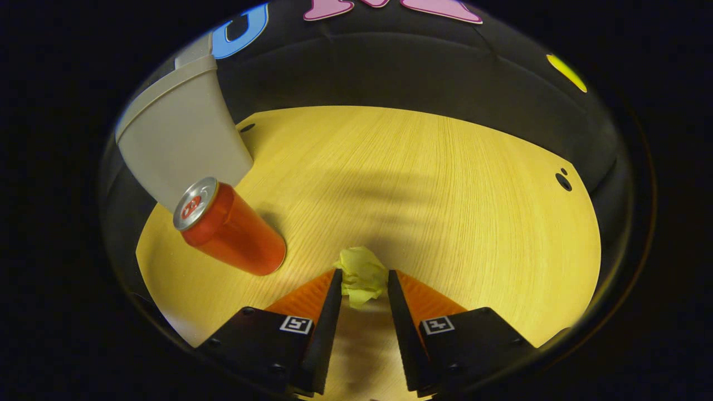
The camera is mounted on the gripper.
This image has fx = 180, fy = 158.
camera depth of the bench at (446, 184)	21.4 cm.
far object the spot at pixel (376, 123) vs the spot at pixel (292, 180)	The spot at pixel (376, 123).
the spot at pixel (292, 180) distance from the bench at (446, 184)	21.2 cm.
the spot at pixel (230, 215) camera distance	9.5 cm.
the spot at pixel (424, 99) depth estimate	31.1 cm.
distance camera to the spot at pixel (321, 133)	32.1 cm.
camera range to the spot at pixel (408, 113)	34.8 cm.
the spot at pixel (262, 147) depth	32.0 cm.
